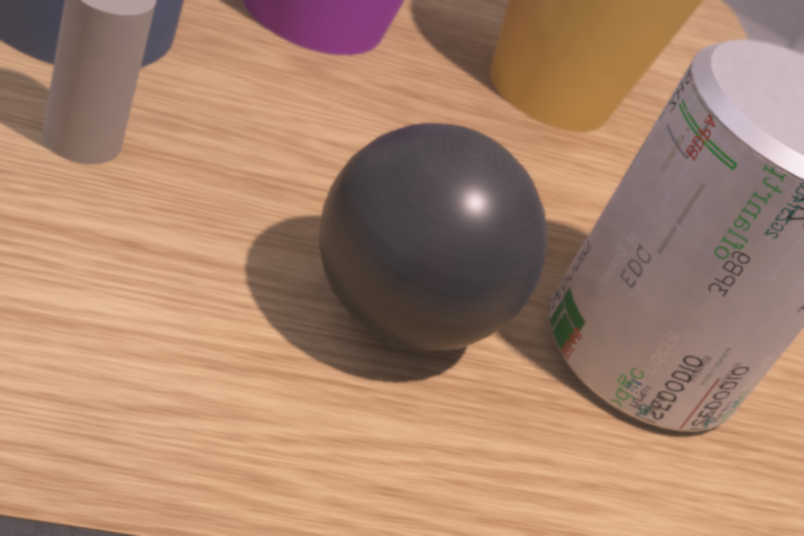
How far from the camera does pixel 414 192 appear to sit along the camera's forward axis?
324mm

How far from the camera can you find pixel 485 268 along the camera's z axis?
326 mm

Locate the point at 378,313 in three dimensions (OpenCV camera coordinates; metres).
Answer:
(-0.007, 0.013, 0.336)

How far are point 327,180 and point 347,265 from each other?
91 millimetres

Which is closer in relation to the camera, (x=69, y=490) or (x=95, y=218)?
(x=69, y=490)

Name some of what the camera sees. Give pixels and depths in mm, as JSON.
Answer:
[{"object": "ball", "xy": [433, 236], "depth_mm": 322}]

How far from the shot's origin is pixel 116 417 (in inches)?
12.24

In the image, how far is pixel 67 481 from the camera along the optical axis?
292mm

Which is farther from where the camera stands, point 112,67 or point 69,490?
point 112,67

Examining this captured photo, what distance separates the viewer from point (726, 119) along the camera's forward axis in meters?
0.320

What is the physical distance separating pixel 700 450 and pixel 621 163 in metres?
0.158

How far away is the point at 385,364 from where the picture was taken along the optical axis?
360 mm

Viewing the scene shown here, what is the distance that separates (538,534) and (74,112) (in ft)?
0.636

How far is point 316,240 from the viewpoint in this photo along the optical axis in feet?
1.288

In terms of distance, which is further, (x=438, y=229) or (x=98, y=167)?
(x=98, y=167)

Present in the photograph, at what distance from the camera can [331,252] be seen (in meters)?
0.340

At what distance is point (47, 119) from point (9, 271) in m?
0.064

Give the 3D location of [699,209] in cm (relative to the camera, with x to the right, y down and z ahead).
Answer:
(8.5, -1.7, 33.2)
